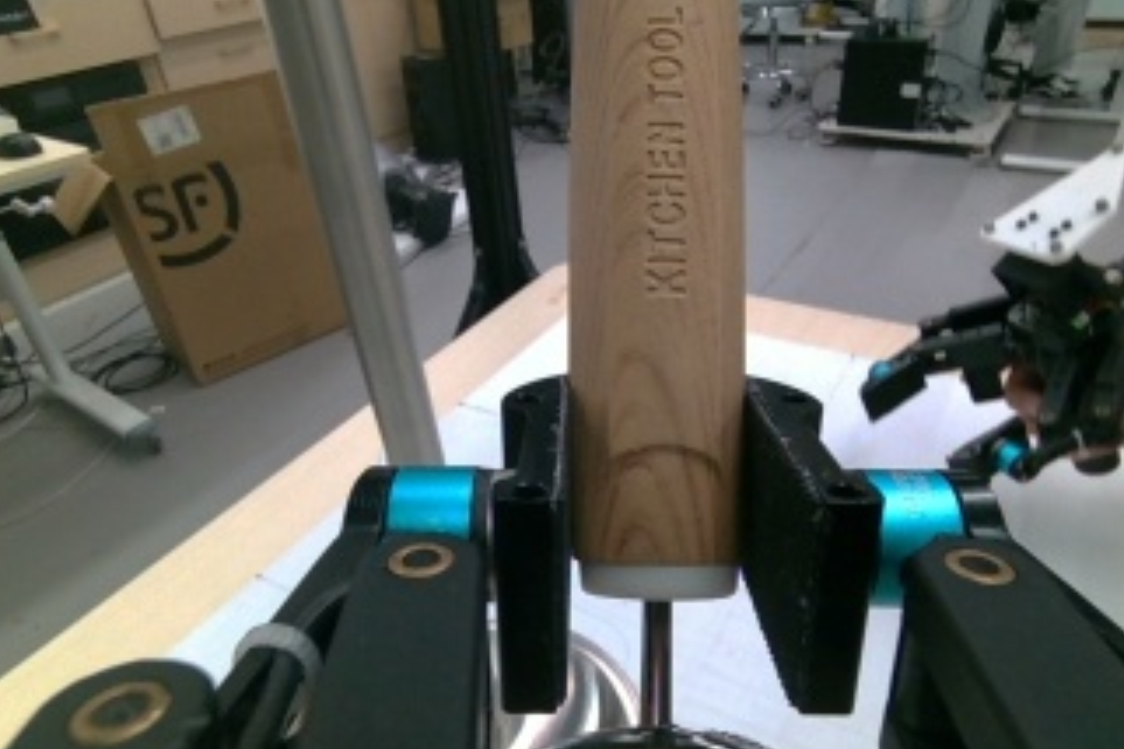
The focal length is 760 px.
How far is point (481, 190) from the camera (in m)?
1.431
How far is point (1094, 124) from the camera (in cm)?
315.5
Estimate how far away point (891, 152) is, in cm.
297.9
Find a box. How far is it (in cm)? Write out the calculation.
Location: (208, 201)
Edge pixels: (175, 92), (256, 361)
Size in pixels = sqrt((256 - 175)**2 + (361 - 92)**2) = 281 px
Physical size ~ 63.2 cm
Depth = focal length * physical size / size in pixels = 760 * 63.2 / 281 = 170.9 cm
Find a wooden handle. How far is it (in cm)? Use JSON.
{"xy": [656, 82], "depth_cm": 9.2}
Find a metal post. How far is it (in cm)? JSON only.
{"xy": [299, 33], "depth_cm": 18.4}
